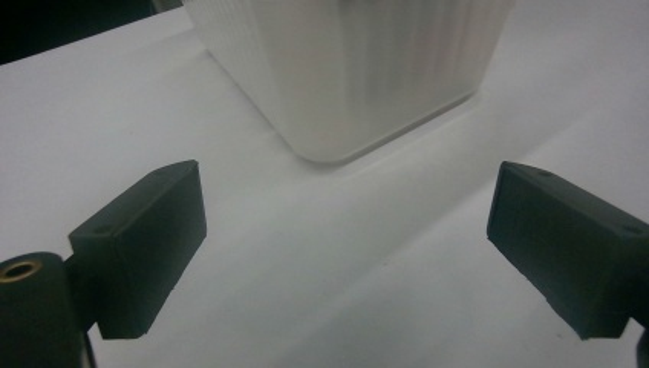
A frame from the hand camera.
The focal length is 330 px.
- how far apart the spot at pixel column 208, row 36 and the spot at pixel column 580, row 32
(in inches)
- Approximately 11.4 in.
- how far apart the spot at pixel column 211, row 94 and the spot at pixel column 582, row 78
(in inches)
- Approximately 10.2 in.
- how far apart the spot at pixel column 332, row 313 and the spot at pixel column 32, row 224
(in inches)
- Approximately 6.8 in.
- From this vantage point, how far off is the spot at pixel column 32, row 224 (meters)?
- 0.181 m from the camera.
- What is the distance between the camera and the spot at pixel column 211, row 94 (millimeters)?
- Approximately 255 mm.
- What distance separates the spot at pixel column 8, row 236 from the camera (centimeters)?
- It's about 17.6 cm away.
